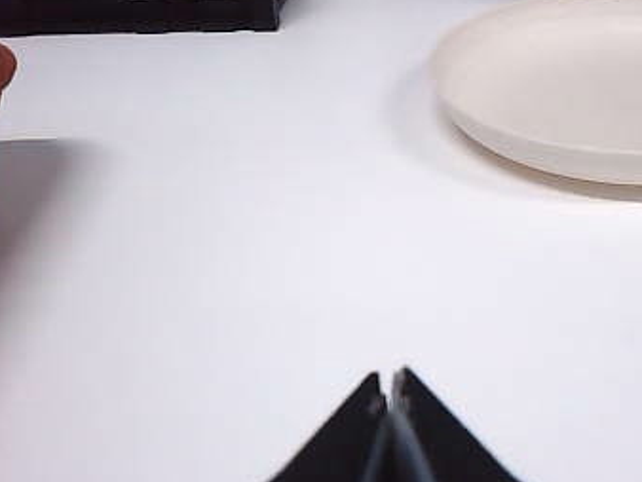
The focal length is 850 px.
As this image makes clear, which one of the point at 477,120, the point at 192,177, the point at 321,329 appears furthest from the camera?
the point at 192,177

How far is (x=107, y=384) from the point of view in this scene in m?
0.302

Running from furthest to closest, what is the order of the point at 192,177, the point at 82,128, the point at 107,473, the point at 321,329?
the point at 82,128
the point at 192,177
the point at 321,329
the point at 107,473

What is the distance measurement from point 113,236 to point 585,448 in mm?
221

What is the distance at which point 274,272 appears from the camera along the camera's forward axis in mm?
347

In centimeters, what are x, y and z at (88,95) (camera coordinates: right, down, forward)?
(-13.4, -8.4, 50.9)

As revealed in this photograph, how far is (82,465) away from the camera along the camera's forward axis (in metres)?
0.273

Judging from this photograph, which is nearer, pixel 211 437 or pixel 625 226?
pixel 211 437

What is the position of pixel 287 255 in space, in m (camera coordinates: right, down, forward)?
(-0.014, 0.006, 0.356)

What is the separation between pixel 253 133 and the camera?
0.451 meters

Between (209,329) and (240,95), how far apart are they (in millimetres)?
206

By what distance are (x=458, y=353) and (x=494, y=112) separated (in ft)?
0.576

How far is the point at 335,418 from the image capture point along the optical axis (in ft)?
0.366

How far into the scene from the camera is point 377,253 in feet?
1.146

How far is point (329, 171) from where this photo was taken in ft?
1.341

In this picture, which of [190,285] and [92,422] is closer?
[92,422]

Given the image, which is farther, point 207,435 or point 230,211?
point 230,211

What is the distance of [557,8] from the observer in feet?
1.605

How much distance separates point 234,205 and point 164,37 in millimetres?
230

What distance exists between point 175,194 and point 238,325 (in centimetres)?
10.6

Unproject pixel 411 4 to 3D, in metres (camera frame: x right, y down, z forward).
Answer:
(0.063, -0.165, 0.591)

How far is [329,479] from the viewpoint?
9.4 cm

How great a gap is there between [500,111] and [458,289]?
0.469 ft
